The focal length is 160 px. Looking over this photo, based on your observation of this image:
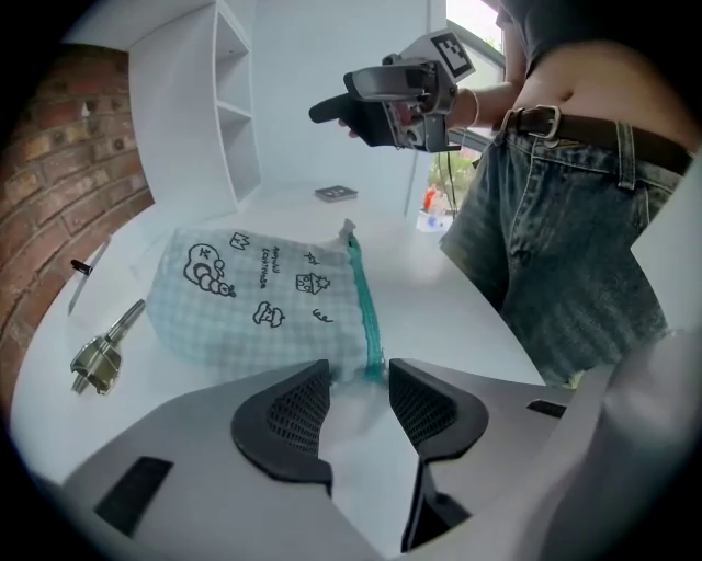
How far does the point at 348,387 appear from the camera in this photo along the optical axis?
0.102 meters

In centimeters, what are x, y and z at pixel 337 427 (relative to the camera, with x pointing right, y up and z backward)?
(-1.2, -9.3, -8.3)

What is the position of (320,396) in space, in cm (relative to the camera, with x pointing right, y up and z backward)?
(-2.0, -6.6, -8.2)

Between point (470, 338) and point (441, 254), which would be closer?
point (470, 338)

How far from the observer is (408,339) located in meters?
0.133

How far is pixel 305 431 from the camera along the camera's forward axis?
0.067 meters

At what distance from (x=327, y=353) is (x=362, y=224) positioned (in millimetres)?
236

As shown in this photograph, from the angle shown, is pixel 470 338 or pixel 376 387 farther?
pixel 470 338

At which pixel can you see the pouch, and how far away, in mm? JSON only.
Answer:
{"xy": [258, 295], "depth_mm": 116}

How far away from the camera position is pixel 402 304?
16.0cm

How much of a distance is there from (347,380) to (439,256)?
0.203 m

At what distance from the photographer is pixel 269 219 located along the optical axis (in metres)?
0.293

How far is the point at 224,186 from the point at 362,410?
45.8 centimetres

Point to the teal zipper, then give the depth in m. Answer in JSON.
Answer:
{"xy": [368, 311], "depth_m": 0.131}

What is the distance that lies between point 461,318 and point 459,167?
1569 millimetres

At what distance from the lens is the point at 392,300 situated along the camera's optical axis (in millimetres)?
163

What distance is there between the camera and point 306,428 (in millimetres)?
67

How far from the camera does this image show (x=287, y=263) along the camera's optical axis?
0.145m

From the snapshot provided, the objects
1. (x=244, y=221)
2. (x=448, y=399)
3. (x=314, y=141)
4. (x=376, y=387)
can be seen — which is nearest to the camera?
(x=448, y=399)
